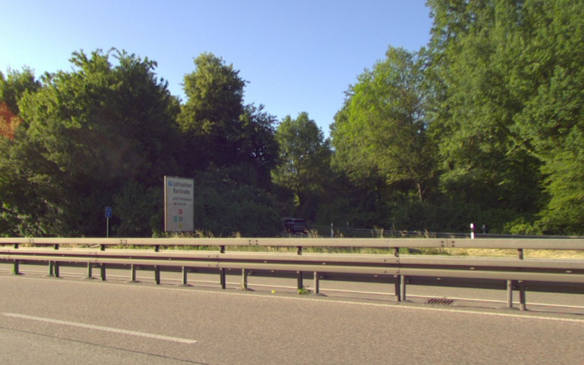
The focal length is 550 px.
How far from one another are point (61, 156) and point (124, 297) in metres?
29.4

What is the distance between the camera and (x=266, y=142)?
147 feet

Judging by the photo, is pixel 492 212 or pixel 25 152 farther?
pixel 492 212

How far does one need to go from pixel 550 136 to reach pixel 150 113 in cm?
2767

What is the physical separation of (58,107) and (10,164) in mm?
5408

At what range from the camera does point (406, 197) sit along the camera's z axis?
52067mm

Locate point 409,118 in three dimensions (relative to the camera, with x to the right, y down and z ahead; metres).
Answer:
(10.64, -5.67, 52.49)

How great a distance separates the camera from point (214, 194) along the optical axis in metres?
40.1

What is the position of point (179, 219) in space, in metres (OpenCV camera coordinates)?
(-6.76, 2.14, 32.23)

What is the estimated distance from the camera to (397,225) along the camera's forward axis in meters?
49.5

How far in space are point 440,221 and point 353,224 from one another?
41.7 feet

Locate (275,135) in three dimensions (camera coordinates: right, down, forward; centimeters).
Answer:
(-138, -358, 4375)

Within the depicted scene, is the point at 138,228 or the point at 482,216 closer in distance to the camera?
the point at 138,228

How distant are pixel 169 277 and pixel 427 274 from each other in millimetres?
11304

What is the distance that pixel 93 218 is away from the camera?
36967 mm

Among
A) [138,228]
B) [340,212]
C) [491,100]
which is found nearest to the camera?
[138,228]

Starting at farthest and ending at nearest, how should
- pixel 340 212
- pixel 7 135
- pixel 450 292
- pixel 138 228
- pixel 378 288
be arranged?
pixel 340 212 → pixel 7 135 → pixel 138 228 → pixel 378 288 → pixel 450 292

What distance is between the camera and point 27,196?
40.1 meters

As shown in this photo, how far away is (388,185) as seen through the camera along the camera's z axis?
56.2 m

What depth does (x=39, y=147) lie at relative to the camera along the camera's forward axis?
3595 cm

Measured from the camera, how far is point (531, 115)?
3839 cm

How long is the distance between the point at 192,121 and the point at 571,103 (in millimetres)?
26719

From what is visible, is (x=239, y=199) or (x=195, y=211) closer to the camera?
(x=195, y=211)
